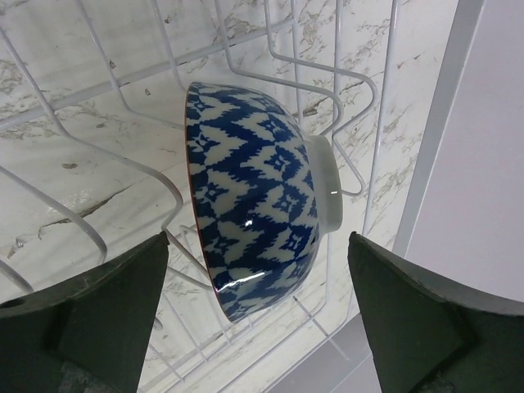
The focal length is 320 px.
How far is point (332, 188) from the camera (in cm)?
12.9
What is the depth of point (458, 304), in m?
0.07
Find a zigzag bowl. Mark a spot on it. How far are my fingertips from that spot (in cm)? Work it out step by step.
Where the fingertips would meet: at (256, 242), depth ≈ 14.9 cm
Zigzag bowl: at (255, 205), depth ≈ 11.0 cm
Ahead = object depth − fingertip depth = 11.0 − 14.9 = -3.9 cm
Right of the fingertips ≈ 0.0 cm
Down from the fingertips ≈ -1.8 cm
Distance = √(ahead² + right² + down²) = √((-3.9)² + 0.0² + (-1.8)²) = 4.3 cm
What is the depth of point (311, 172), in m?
0.12
